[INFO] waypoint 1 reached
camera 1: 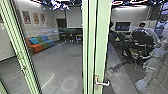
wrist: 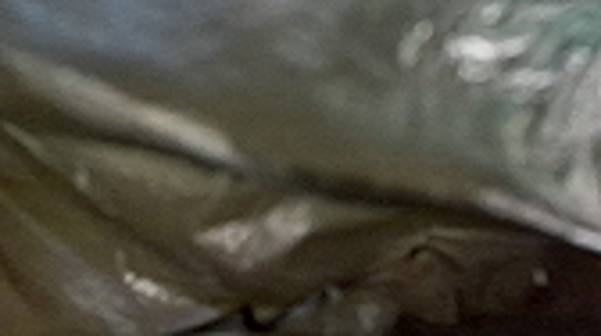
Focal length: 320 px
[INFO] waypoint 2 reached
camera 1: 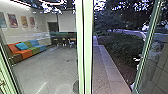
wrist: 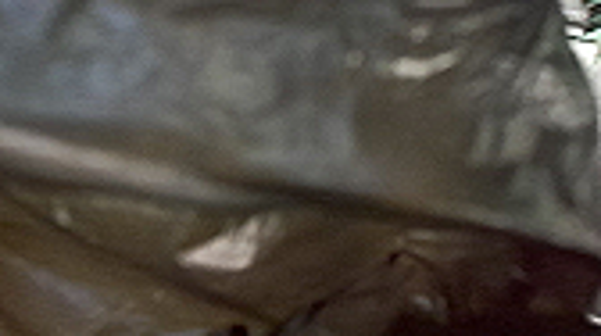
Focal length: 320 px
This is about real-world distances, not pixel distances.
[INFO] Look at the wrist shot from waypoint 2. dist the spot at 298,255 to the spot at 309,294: 1.5 centimeters
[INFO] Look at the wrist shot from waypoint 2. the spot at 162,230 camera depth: 11.5 centimeters
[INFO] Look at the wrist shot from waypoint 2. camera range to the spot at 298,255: 12.0 centimeters
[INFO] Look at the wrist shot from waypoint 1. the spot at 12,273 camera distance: 9.8 centimeters
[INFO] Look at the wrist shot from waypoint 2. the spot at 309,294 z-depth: 11.9 centimeters
